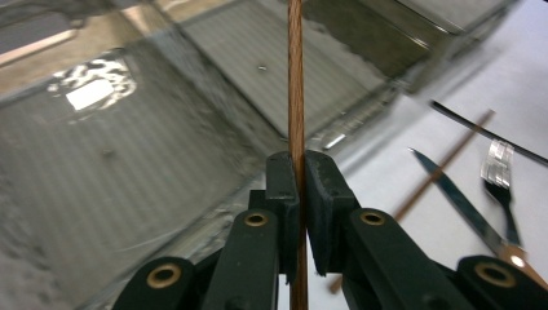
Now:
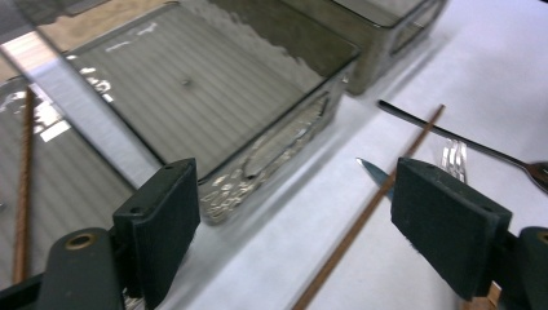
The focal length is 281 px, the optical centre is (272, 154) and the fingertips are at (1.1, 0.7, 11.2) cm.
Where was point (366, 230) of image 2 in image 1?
[417, 210]
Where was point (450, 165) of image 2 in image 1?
[495, 164]
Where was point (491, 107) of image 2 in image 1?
[536, 116]
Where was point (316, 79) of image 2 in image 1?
[379, 76]
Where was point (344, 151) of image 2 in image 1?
[399, 141]
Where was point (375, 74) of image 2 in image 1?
[431, 76]
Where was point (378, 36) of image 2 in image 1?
[443, 42]
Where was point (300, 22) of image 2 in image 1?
[374, 22]
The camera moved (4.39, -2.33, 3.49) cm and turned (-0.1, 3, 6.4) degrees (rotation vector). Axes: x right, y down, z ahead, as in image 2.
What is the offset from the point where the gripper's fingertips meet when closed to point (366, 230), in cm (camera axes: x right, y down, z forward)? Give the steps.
Match in image 1: (417, 210)
Lens distortion: small
With the camera's turn undone = (417, 210) rotated by (0.1, -3, -6.4) degrees = (404, 193)
Shift in x = 404 - 366 = 38 px
Pixels from centre = 404 - 272 = 132 px
Depth = (focal length × move right - pixels from centre × move ahead) / shift = (281 × 4.39 - 132 × 3.49) / 38 = (1233.59 - 460.68) / 38 = 772.91 / 38 = 20.3 cm
Right of the camera = (x - centre x) × depth / focal length = (366 - 272) × 20.3 / 281 = 6.8 cm
Down from the camera = (y - centre y) × depth / focal length = (230 - 154) × 20.3 / 281 = 5.5 cm
Offset = (right, down, depth) - fingertips = (6.8, 5.5, 20.3) - (1.1, 0.7, 11.2) = (5.7, 4.8, 9.1) cm
Between the fingers? no
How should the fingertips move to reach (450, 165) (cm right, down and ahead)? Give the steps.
Match in image 1: (495, 164)
Lens distortion: small
With the camera's turn undone = (495, 164) rotated by (0.1, -3, -6.4) degrees = (472, 140)
Shift in y = 140 - 165 = -25 px
Pixels from centre = 140 - 154 = -14 px
Depth = (focal length × move down - pixels from centre × move ahead) / shift = (281 × (-2.33) - (-14) × 3.49) / (-25) = (-654.73 - (-48.86)) / (-25) = -605.87 / (-25) = 24.2 cm
Right of the camera ≈ 15.5 cm
Down from the camera ≈ 1.0 cm
Offset = (right, down, depth) - fingertips = (15.5, 1.0, 24.2) - (1.1, 0.7, 11.2) = (14.4, 0.3, 13.0) cm
Between the fingers? no
